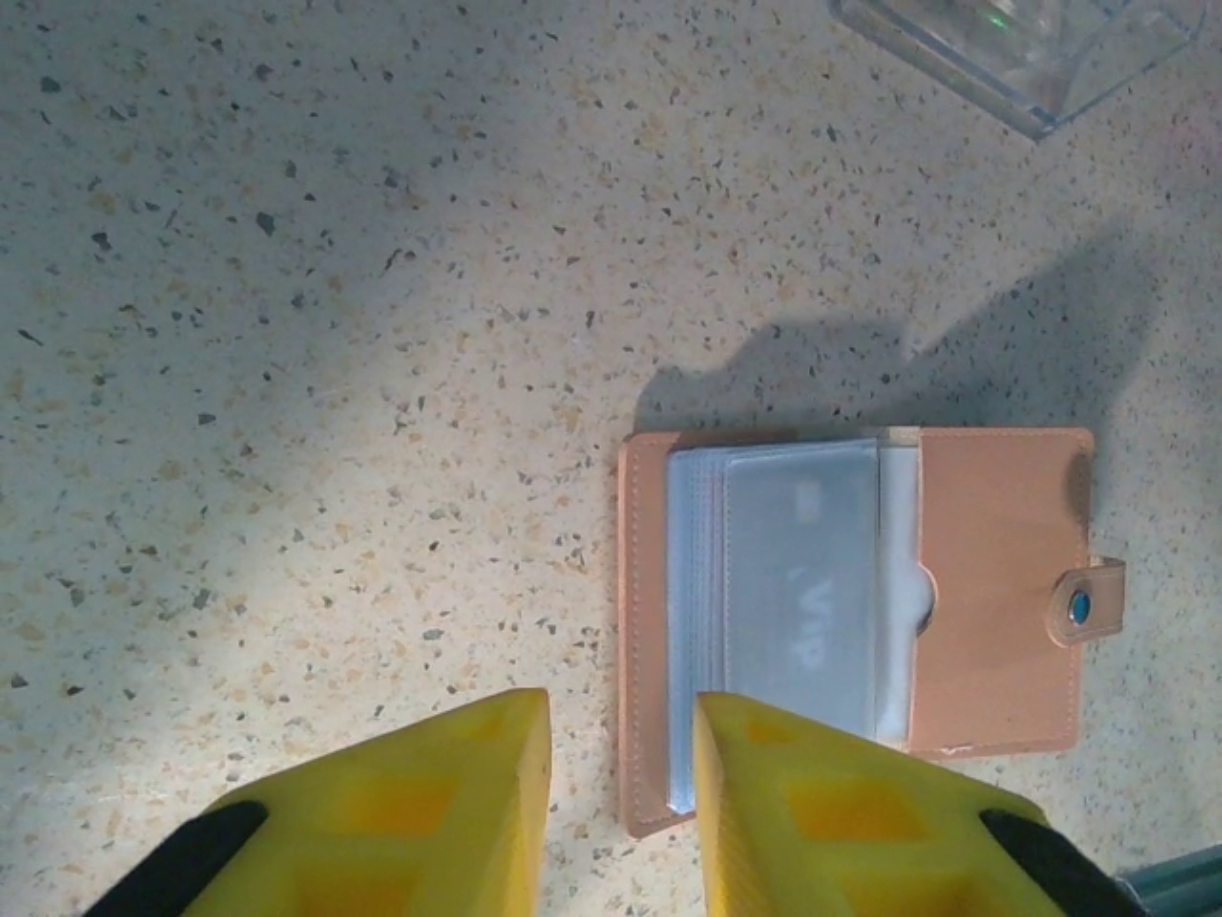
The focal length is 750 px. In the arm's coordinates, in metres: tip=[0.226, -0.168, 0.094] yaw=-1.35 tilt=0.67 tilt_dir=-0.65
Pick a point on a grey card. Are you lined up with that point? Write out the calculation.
Grey card: at (802, 593)
Going straight down, the gripper lands at: (427, 592)
Gap right in the picture: about 0.096 m
Gap up in the picture: about -0.009 m
Picture right, in the arm's axes = (cos(yaw), sin(yaw)) = (cos(-1.35), sin(-1.35)) = (0.219, -0.976)
Picture up, in the arm's axes = (-sin(yaw), cos(yaw)) = (0.976, 0.219)
Move = gap right * picture right + gap up * picture up = 0.096 * (0.219, -0.976) + (-0.009) * (0.976, 0.219) = (0.012, -0.096) m
Goal = tip + move = (0.226, -0.168) + (0.012, -0.096) = (0.238, -0.264) m
Distance to move = sqrt(0.012^2 + (-0.096)^2) = 0.097 m
Lined up (within 0.02 m)? 0.097 >= 0.02, so no
